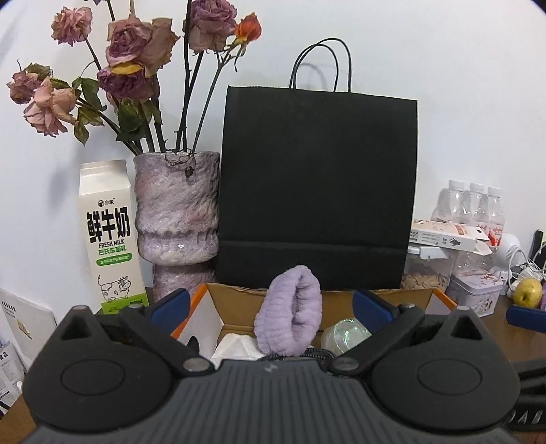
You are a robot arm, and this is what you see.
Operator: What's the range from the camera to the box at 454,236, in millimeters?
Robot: Depth: 296 millimeters.
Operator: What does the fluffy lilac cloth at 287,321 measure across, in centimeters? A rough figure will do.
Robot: It's about 7 centimeters across.
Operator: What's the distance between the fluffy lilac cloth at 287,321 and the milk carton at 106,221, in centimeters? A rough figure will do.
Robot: Estimated: 25 centimeters.
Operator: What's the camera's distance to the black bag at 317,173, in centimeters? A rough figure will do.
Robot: Around 30 centimeters.
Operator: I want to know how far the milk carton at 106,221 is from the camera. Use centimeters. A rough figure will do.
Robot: 27 centimeters, roughly.
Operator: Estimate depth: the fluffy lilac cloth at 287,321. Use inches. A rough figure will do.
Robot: It's 10 inches away.
